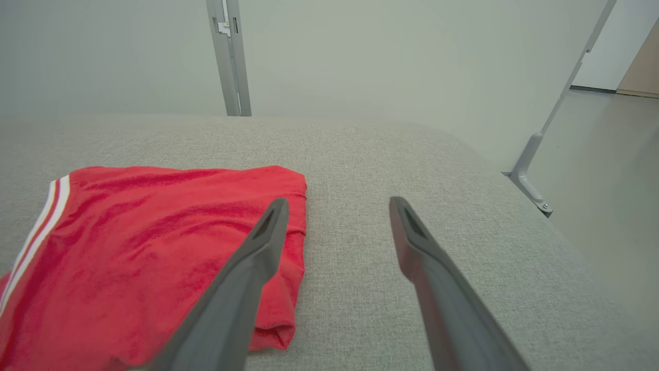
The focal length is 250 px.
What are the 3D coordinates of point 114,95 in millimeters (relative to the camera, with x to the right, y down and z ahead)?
(-603, -250, 693)

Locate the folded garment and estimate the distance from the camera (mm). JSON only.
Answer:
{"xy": [139, 242], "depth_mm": 187}

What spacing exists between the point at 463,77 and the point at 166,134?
763 mm

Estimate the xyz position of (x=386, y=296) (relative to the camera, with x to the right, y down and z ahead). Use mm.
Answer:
(46, 89, 200)

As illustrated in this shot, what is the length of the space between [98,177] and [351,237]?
0.242 meters

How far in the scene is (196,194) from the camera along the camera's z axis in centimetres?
22.4

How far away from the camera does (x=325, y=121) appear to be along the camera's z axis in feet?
1.482

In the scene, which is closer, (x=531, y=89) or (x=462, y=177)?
(x=462, y=177)

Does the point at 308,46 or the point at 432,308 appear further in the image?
the point at 308,46

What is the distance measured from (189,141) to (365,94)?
0.534 meters

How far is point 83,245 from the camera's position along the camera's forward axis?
7.16 inches

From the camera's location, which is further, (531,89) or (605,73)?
(605,73)

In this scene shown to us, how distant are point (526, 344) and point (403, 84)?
68.8 centimetres

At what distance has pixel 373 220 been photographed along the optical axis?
0.849ft

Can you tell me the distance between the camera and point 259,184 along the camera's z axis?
0.799 ft

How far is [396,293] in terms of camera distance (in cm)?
20.2

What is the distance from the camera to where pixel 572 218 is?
1081mm

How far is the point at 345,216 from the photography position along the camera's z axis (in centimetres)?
25.8
